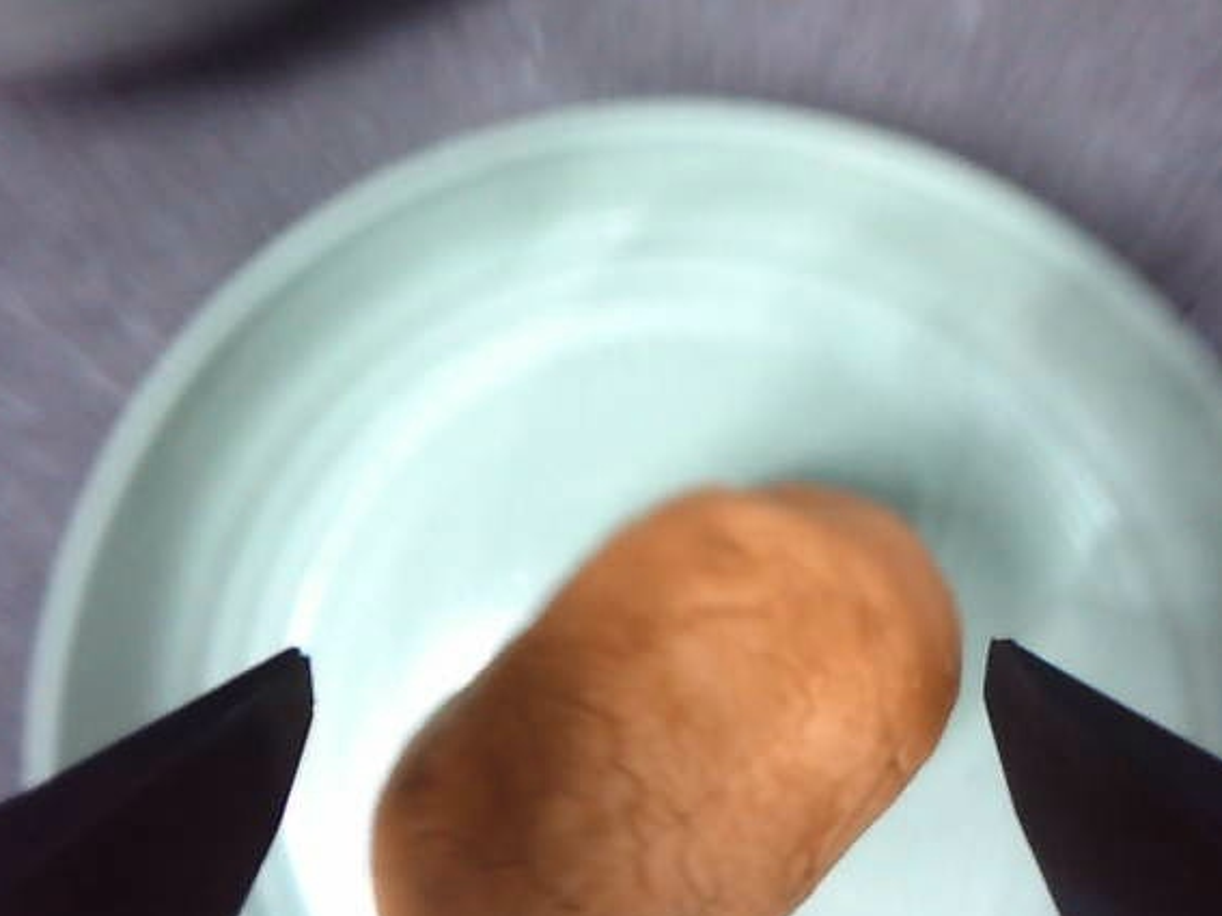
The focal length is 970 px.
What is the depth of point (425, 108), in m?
0.189
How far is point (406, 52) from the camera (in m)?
0.191
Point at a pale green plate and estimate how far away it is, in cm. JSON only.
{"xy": [589, 276], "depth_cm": 16.8}
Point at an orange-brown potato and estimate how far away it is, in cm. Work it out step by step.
Location: (677, 738)
Edge pixels: (529, 626), (807, 894)
Size in the image = √((807 - 529)² + (894 - 626)²) = 386 px
Physical size ≈ 4.7 cm
Depth = focal length × physical size / size in the image = 970 × 4.7 / 386 = 11.8 cm
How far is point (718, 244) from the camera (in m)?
0.163
